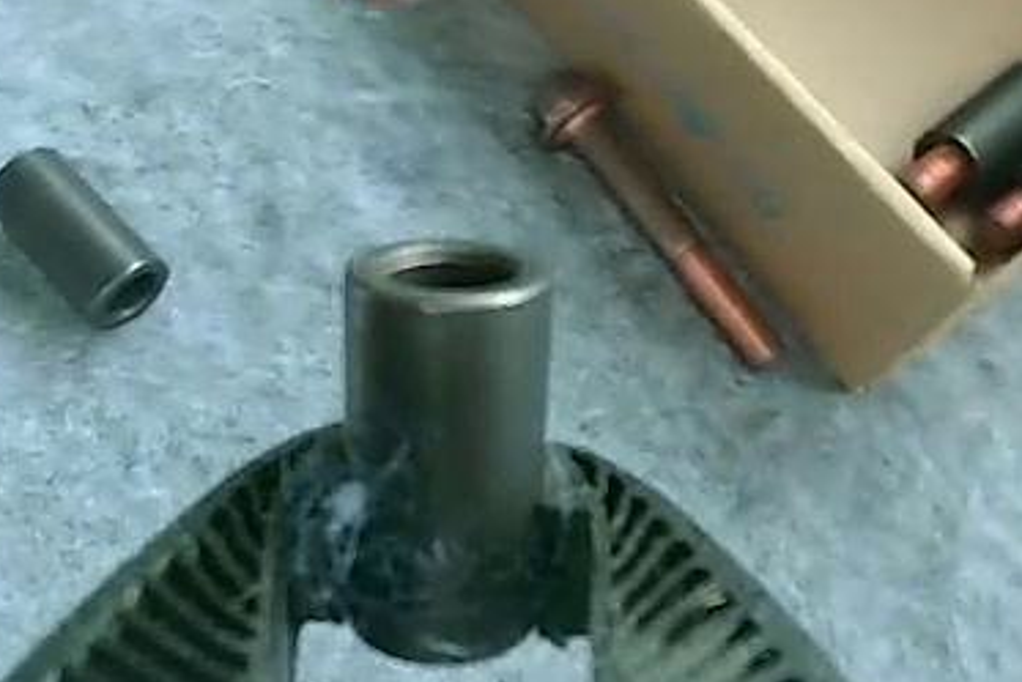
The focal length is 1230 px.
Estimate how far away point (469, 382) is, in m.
0.102
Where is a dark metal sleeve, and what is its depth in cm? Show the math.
Position in the image: (42, 204)
Edge pixels: (5, 166), (143, 311)
Span in the image = sqrt((143 - 5)^2 + (311 - 166)^2) = 200 px
Actual span: about 3.7 cm
Distance from the camera = focal length * actual span / span in the image = 1230 * 3.7 / 200 = 22.8 cm
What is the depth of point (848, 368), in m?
0.252
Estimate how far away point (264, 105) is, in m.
0.268
